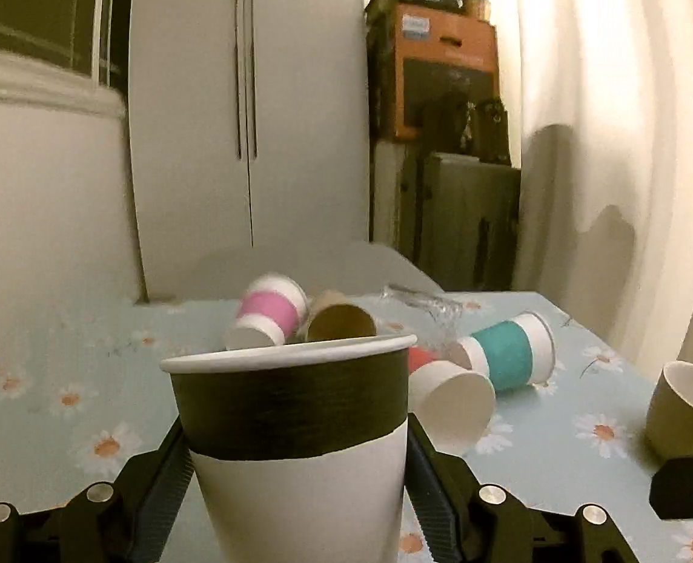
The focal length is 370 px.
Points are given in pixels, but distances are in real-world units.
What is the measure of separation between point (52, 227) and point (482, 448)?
43.87 inches

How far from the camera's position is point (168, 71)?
4.078 feet

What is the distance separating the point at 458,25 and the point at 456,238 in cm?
82.4

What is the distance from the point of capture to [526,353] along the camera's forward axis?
30.4cm

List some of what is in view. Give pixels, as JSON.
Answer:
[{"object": "black band", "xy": [295, 411]}]

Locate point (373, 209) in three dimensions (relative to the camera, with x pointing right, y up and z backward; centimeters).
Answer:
(11.8, 30.9, -157.9)

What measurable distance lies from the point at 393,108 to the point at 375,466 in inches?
53.23

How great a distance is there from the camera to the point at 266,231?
153.5 cm

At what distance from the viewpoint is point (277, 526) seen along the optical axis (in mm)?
72

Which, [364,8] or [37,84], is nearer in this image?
[37,84]

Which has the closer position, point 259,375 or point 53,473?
point 259,375

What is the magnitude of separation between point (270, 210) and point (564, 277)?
112.3 cm

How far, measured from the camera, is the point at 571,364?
0.378 metres

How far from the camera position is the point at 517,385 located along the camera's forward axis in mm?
316

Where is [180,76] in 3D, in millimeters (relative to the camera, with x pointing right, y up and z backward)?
(-637, 866, -1263)

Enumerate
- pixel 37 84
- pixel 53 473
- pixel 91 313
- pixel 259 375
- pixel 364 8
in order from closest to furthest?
pixel 259 375, pixel 53 473, pixel 91 313, pixel 37 84, pixel 364 8

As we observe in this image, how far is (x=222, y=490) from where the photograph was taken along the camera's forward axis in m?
0.076

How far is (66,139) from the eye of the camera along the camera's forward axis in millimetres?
854
